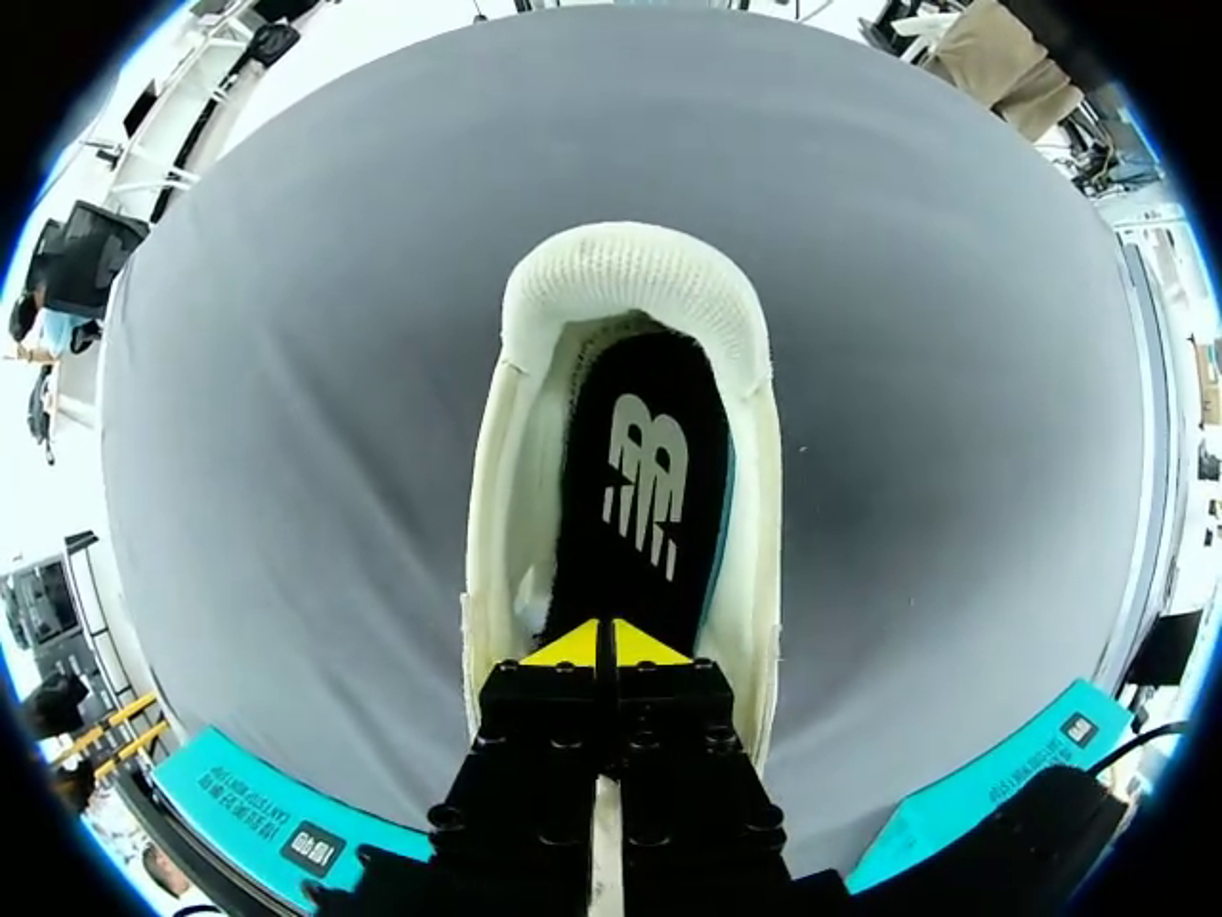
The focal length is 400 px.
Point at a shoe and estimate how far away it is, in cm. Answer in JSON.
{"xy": [625, 488], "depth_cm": 12.6}
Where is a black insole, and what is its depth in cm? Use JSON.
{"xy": [646, 453], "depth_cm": 12.3}
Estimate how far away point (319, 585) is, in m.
0.187
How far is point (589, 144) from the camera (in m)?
0.159
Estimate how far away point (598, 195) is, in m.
0.161
